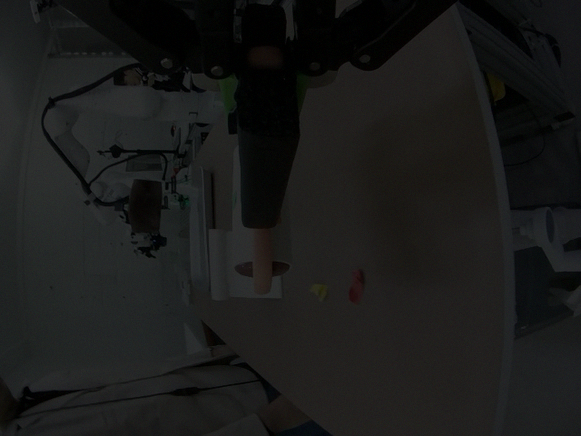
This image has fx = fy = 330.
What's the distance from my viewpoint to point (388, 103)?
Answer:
It's about 26.6 cm away.
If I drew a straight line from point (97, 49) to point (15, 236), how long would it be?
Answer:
roughly 261.3 cm
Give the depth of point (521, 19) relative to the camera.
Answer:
Roughly 63.0 cm from the viewpoint.
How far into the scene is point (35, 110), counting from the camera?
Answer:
304.5 cm, roughly.
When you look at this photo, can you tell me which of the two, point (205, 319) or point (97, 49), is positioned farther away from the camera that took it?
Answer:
Point (97, 49), I'd say.
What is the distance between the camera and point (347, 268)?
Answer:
Around 32.6 cm.
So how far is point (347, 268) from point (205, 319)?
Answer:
I'd say 83.8 cm.
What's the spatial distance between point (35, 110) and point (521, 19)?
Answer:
452.3 cm or so.
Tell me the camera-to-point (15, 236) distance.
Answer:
About 278.3 cm from the camera.
